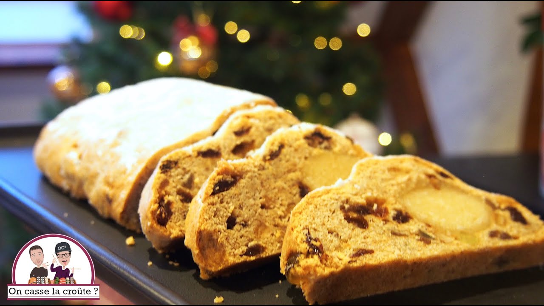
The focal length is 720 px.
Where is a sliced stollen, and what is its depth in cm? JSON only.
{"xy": [131, 138], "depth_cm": 42.5}
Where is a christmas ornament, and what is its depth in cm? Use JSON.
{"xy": [361, 133], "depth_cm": 82.9}
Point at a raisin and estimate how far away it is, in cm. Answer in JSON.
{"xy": [364, 211], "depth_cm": 35.5}
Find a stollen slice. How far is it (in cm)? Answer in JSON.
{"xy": [262, 196], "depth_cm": 36.3}
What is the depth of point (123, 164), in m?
0.410
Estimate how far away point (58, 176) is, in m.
0.466
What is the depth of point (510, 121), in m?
0.812
